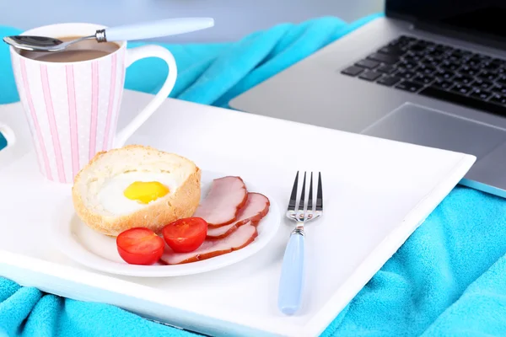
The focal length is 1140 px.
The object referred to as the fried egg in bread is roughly 4.1 in long.
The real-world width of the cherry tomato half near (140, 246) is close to 1.4 in.
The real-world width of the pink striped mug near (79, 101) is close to 5.2 in.
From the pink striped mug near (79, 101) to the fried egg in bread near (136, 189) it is 4.3 in.
